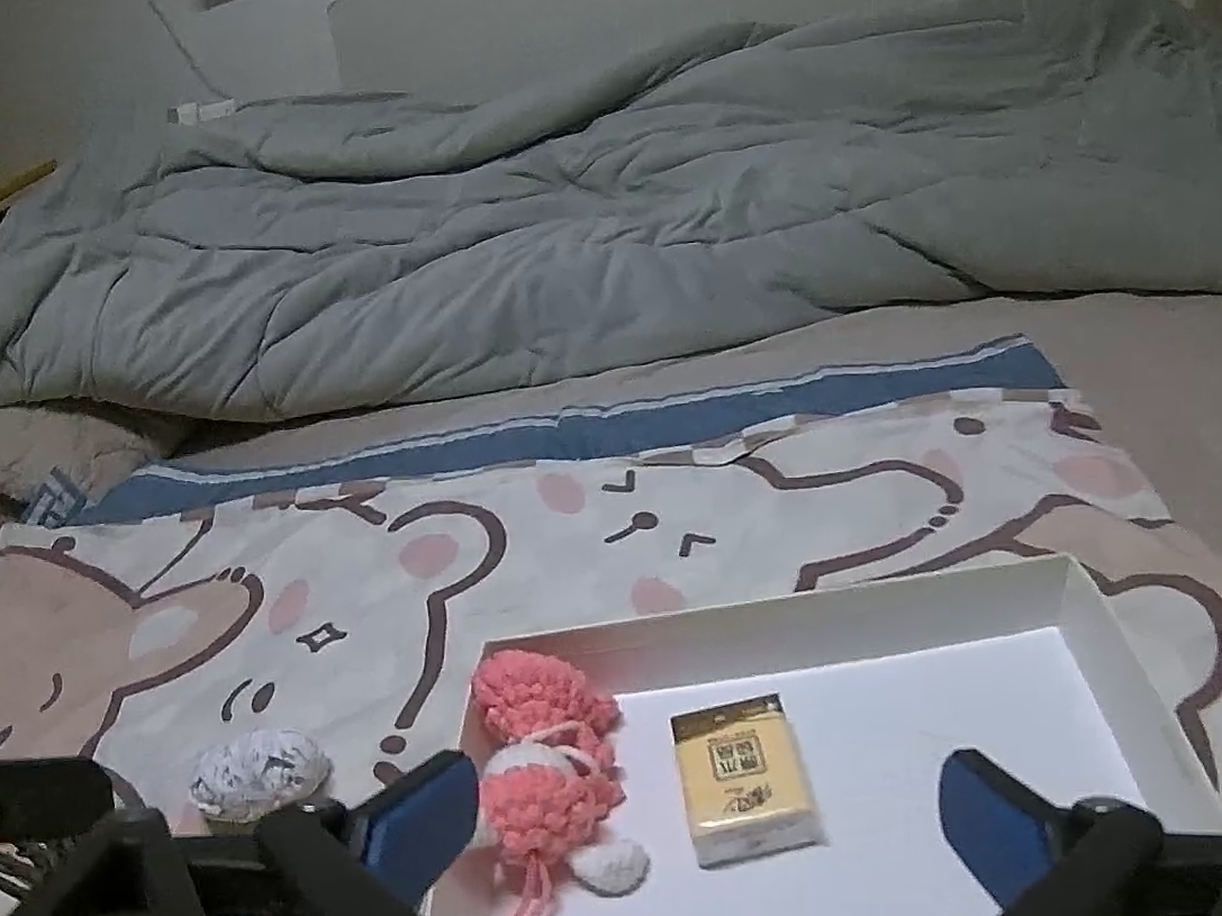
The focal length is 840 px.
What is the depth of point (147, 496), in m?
0.62
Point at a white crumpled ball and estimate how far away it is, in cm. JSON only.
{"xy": [260, 768], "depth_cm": 37.5}
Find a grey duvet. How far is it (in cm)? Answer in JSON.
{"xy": [652, 189], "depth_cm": 84.6}
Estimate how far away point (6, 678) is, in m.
0.48
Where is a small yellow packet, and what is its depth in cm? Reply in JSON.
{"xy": [750, 780], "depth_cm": 35.6}
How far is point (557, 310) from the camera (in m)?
0.75
